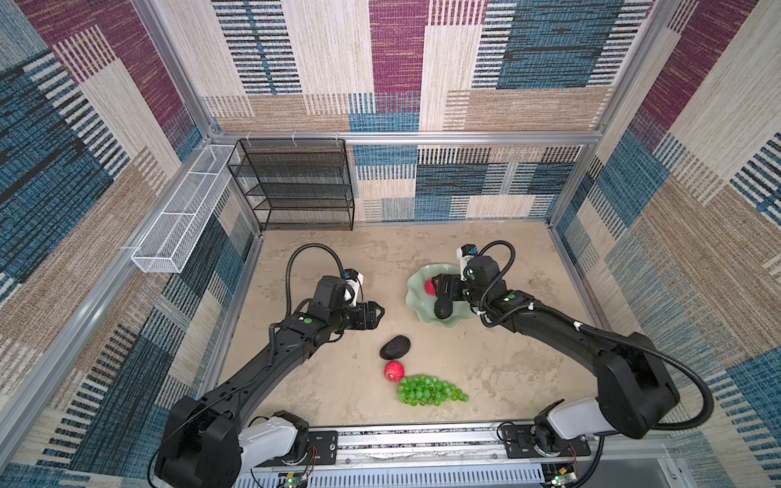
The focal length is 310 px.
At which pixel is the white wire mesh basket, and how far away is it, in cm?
(168, 247), 71.4 cm
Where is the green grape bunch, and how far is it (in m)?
(413, 390), 0.802 m
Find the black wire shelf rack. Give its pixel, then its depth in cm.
(289, 184), 112.2 cm
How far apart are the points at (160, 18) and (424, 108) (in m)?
0.679
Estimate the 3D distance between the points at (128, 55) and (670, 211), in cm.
128.4
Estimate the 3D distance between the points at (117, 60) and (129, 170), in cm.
22.4
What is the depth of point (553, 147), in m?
1.034
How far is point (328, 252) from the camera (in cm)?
71.1
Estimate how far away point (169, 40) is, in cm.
76.0
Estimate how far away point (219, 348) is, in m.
0.978
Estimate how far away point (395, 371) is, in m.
0.816
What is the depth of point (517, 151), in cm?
104.1
